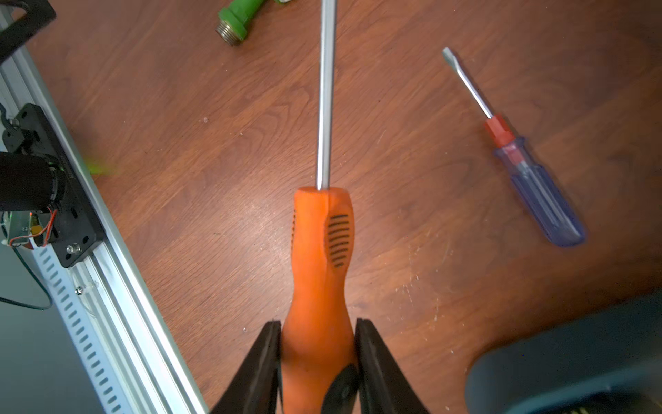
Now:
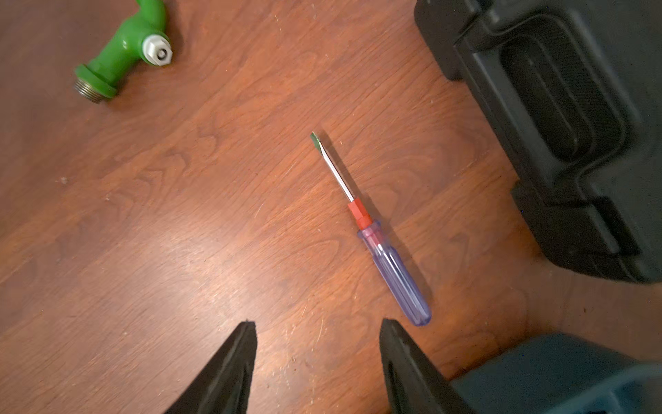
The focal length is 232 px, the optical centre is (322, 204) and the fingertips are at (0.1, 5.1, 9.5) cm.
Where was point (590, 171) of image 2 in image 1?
out of view
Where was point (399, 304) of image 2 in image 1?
[539, 226]
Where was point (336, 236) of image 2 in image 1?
[466, 159]
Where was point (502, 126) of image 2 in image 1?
out of view
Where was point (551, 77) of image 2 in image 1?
out of view
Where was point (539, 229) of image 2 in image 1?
out of view
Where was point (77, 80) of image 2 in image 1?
[220, 22]
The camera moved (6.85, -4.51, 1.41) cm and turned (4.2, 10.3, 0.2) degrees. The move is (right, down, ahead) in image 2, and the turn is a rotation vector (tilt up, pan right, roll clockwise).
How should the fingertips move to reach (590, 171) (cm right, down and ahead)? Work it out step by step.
In image 1: out of view, so can't triangulate
Depth by eye ≈ 12.6 cm
Right of the camera = (x - centre x) · depth / focal length = (590 - 322) · 12.6 / 232 = 14.6 cm
Down from the camera = (y - centre y) · depth / focal length = (171 - 204) · 12.6 / 232 = -1.8 cm
From the fingertips = (right, down, depth) - fingertips = (14.6, -1.8, 12.6) - (0.1, 5.1, 9.5) = (14.5, -6.9, 3.1) cm
Between the fingers? no
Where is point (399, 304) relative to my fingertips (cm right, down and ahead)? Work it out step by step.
In image 1: (539, 226)
Lens distortion: small
Corrected for the turn = (539, 226) rotated by (-4.2, -10.3, -0.2) degrees = (473, 239)
Shift in x = 473 - 399 = 74 px
Pixels from centre = 473 - 322 = 151 px
Depth = (focal length · move right - pixels from centre · move ahead) / shift = (232 · 6.85 - 151 · 1.41) / 74 = (1589.2 - 212.91) / 74 = 1376.29 / 74 = 18.6 cm
Right of the camera ≈ 6.1 cm
Down from the camera ≈ 7.4 cm
From the fingertips = (right, down, depth) - fingertips = (6.1, 7.4, 18.6) - (0.1, 5.1, 9.5) = (6.0, 2.3, 9.1) cm
Between the fingers? no
